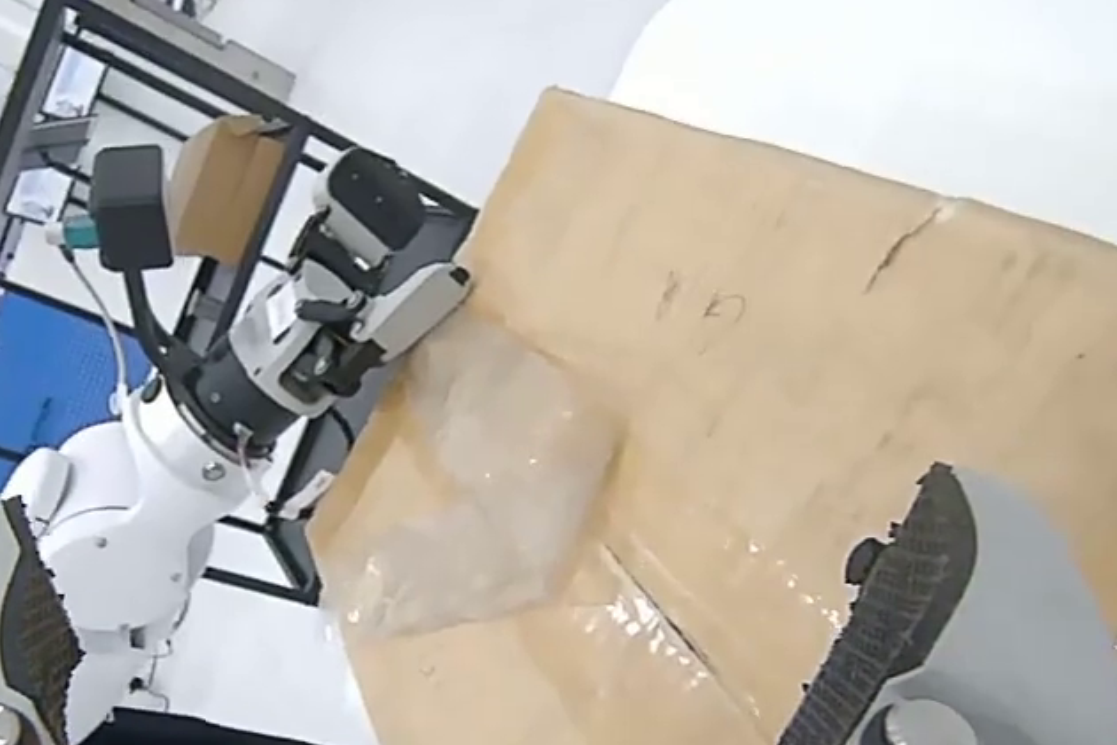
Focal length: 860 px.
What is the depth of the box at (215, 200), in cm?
121.8
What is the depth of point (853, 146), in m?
0.42
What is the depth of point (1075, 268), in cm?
15.7
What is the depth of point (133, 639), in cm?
46.4
